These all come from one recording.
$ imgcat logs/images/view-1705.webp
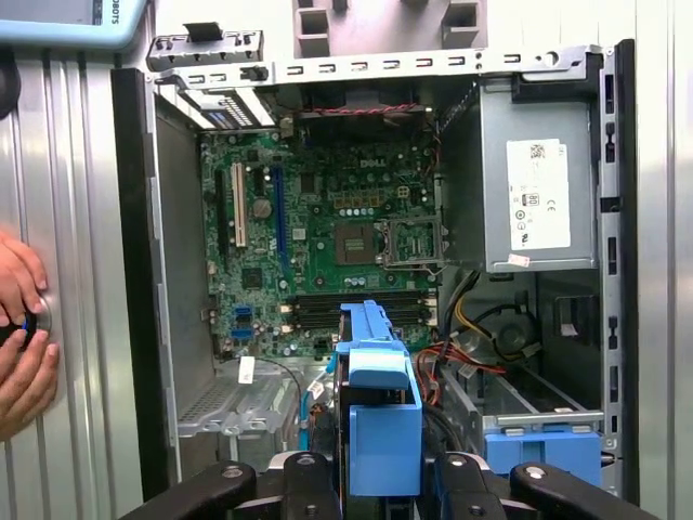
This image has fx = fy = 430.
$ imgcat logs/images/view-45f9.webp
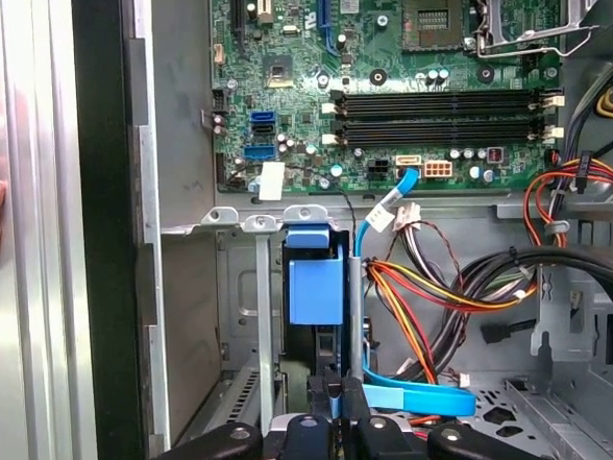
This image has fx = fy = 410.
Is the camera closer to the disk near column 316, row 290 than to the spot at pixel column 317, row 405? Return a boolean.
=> False
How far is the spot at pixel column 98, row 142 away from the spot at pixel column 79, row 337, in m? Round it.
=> 0.25
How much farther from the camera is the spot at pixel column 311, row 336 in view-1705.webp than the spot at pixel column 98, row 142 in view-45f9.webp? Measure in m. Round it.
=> 0.31
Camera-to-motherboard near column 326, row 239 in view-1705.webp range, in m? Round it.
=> 0.45
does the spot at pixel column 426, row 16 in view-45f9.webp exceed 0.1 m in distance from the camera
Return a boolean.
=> True
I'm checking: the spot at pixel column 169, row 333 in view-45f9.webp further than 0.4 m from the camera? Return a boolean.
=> False
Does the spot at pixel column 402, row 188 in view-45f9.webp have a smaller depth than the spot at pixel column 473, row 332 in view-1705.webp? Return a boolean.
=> True
